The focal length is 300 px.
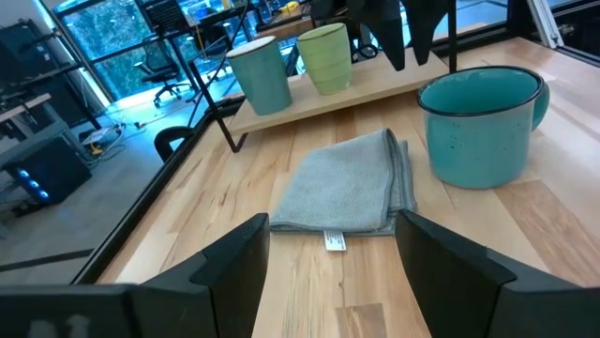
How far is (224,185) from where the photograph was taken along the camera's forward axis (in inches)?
19.58

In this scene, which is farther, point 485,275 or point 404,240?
point 404,240

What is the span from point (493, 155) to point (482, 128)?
0.118 feet

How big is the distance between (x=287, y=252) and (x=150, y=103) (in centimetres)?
536.3

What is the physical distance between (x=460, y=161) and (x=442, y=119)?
0.052 meters

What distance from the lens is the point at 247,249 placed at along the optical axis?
7.8 centimetres

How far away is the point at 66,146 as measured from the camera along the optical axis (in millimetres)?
2995

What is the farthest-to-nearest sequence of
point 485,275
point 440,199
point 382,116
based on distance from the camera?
point 382,116, point 440,199, point 485,275

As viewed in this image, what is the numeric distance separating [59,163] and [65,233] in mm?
930

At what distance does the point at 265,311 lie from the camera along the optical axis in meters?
0.283

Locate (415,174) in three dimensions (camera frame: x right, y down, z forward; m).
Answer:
(0.140, 0.002, 0.377)

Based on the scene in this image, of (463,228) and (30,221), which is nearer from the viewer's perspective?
(463,228)

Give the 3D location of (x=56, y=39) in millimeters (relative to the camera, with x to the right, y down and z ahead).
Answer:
(-3087, -1654, 3765)

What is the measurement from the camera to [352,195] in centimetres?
35.5

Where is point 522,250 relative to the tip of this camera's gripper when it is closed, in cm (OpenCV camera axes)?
(17.6, 4.7, 14.5)

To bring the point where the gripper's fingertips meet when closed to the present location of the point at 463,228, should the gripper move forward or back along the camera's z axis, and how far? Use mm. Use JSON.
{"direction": "forward", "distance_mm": 180}

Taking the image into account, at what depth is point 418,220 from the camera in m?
0.096

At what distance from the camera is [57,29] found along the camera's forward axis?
12.459 feet

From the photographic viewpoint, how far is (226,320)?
66mm

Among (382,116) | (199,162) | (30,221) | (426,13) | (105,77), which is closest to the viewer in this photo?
(426,13)

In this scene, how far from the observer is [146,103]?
4978 mm

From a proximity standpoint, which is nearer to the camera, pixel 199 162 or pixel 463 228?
pixel 463 228

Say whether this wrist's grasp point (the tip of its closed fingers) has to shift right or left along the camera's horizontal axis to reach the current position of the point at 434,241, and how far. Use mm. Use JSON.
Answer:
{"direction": "right", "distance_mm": 25}

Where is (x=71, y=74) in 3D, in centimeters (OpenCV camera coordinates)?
(-291.8, -122.8, 378.8)

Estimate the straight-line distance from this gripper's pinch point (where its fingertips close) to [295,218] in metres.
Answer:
0.243

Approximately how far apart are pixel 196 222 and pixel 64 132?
3.630 metres

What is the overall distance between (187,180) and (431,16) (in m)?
0.459
